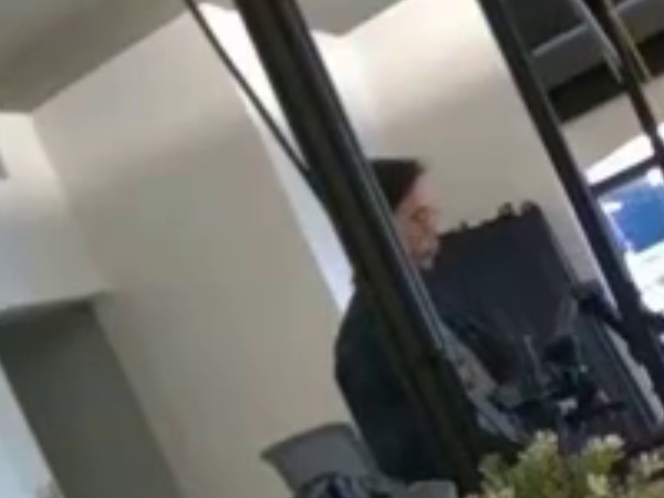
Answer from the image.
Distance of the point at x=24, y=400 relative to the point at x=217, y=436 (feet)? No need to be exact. 2 feet
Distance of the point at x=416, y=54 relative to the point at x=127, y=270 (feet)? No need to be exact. 5 feet
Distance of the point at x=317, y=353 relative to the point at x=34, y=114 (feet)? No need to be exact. 5 feet
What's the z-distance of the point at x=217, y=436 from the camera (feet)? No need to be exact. 14 feet
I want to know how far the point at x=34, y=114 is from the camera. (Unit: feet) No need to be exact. 16 feet
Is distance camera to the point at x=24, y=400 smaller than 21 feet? Yes
